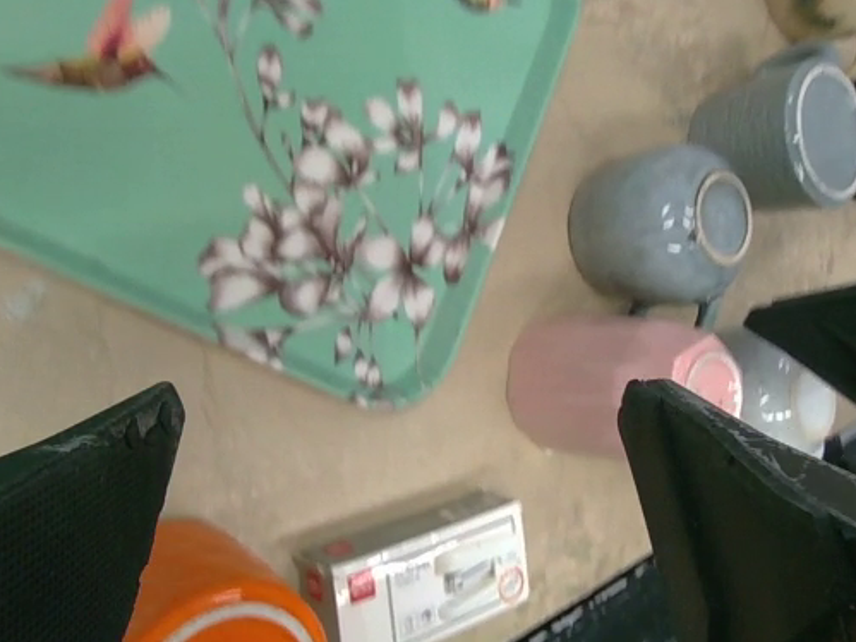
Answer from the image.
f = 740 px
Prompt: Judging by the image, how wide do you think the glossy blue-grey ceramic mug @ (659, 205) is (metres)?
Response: Just about 0.103 m.

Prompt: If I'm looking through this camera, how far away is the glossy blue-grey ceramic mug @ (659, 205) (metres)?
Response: It's roughly 0.404 m from the lens.

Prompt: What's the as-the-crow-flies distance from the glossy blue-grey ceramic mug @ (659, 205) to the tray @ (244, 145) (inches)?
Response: My estimate is 8.7 in.

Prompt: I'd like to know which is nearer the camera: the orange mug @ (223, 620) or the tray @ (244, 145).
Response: That would be the orange mug.

